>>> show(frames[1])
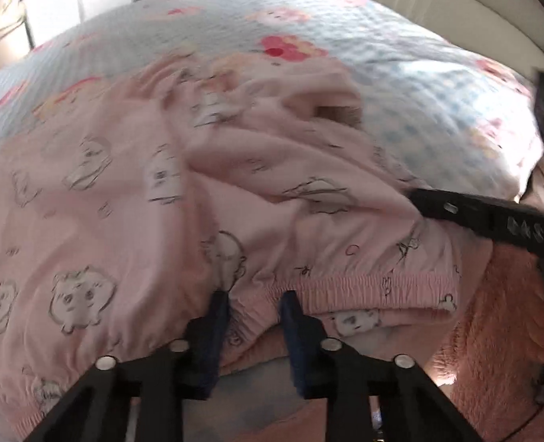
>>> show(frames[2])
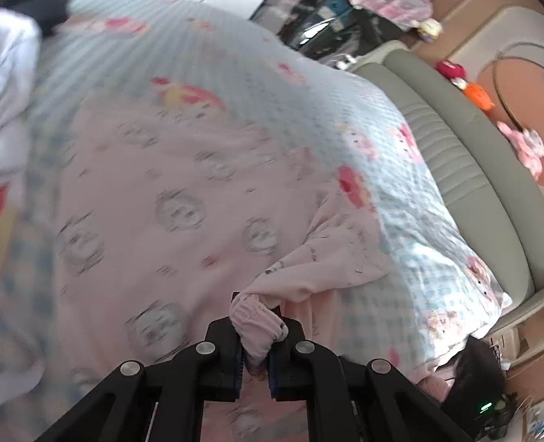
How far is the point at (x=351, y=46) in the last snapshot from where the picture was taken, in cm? 174.7 cm.
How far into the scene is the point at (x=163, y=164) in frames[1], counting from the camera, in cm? 11.4 cm.
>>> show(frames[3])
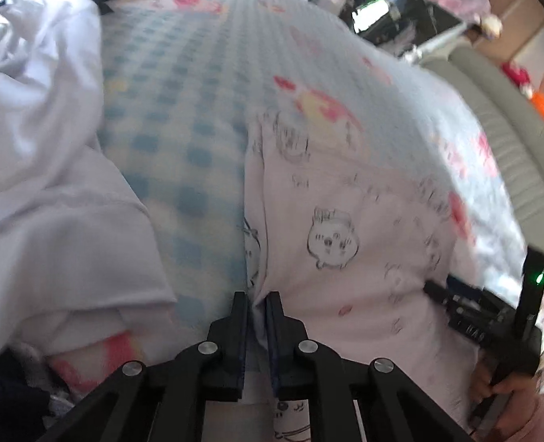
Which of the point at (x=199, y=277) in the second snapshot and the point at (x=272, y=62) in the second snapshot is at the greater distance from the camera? The point at (x=272, y=62) in the second snapshot.
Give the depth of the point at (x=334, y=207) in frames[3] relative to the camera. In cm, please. 16.7 cm.
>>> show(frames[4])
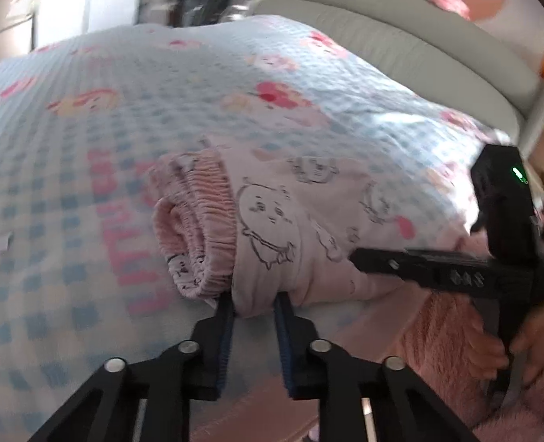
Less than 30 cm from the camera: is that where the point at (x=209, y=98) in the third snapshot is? Yes.
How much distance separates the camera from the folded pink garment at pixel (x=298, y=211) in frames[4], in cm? 13.9 cm.
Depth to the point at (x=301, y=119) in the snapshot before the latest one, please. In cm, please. 22.4 cm.
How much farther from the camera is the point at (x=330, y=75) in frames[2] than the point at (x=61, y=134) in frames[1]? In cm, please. 78.2 cm.
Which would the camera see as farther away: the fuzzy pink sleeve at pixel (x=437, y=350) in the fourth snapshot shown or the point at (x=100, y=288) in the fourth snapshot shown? The fuzzy pink sleeve at pixel (x=437, y=350) in the fourth snapshot shown.
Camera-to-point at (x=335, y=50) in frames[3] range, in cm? 50.5 cm.
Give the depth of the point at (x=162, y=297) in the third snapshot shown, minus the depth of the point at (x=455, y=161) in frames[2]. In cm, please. -69.2 cm.
